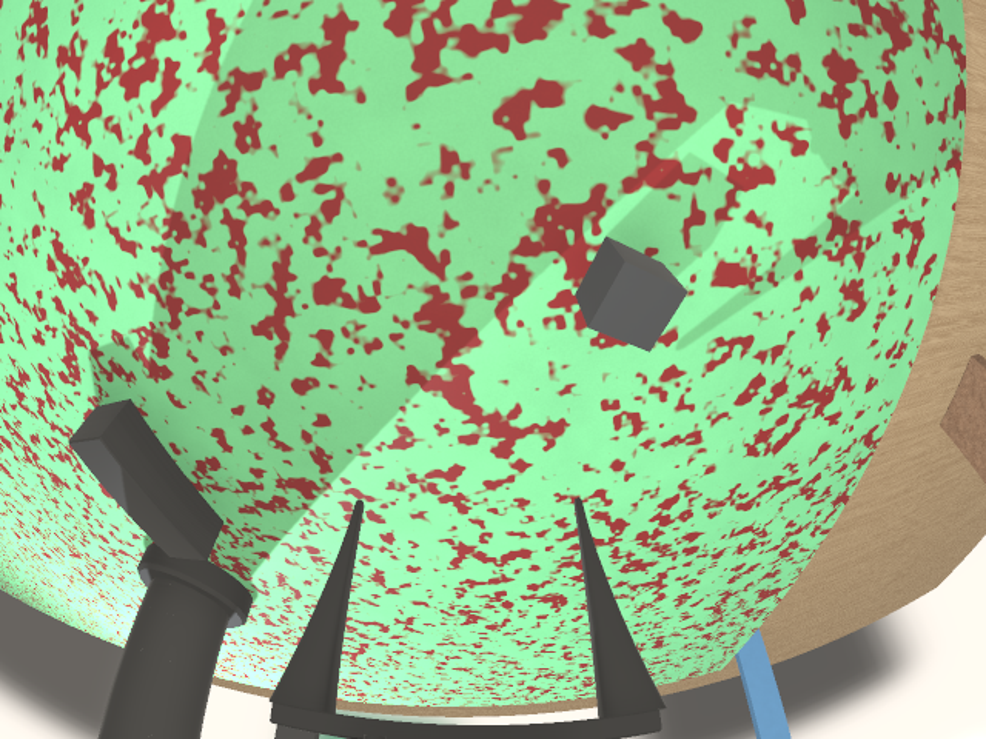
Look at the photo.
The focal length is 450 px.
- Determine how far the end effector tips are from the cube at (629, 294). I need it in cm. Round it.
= 8
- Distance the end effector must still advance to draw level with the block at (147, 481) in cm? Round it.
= 1
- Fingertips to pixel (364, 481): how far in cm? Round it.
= 6
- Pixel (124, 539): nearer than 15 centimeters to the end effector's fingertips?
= No.
